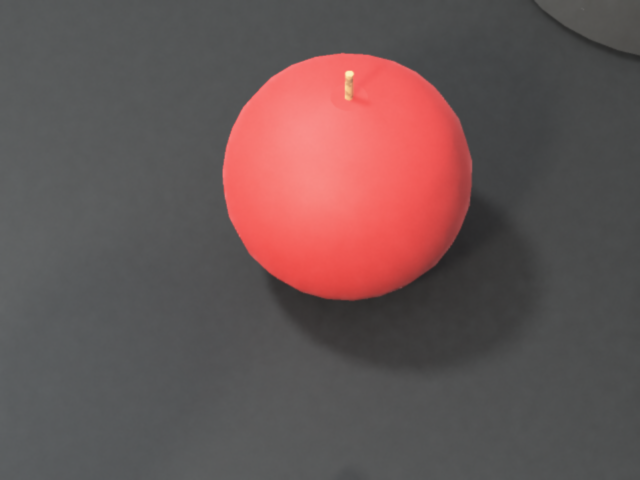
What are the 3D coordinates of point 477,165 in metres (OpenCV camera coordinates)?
(0.055, -0.026, 0.596)

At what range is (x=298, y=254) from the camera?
1.698 ft

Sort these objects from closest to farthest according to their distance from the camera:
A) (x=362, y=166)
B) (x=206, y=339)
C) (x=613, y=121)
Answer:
1. (x=362, y=166)
2. (x=206, y=339)
3. (x=613, y=121)

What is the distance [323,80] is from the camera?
522mm

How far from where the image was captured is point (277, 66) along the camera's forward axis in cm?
62.7

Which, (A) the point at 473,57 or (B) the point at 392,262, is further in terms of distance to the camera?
(A) the point at 473,57

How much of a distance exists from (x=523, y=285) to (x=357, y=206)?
8.4 centimetres

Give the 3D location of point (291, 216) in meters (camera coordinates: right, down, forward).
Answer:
(-0.009, -0.007, 0.512)

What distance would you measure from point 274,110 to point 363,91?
0.028m

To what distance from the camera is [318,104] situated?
515mm

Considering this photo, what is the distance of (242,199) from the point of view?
1.719ft

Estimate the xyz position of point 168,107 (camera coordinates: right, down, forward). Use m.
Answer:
(-0.055, -0.048, 0.614)

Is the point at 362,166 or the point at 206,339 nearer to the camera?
the point at 362,166

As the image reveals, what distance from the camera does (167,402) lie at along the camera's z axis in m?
0.534

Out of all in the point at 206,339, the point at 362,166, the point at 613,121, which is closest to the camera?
the point at 362,166

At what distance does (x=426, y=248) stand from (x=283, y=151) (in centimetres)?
5.4

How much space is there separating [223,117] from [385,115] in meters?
0.112

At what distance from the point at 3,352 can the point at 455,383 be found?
0.145 m

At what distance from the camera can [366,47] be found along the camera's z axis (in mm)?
633

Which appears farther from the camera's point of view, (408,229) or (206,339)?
(206,339)

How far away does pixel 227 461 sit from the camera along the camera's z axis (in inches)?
20.50

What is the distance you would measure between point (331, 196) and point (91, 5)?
0.604 feet

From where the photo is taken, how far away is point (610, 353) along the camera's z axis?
1.791 ft
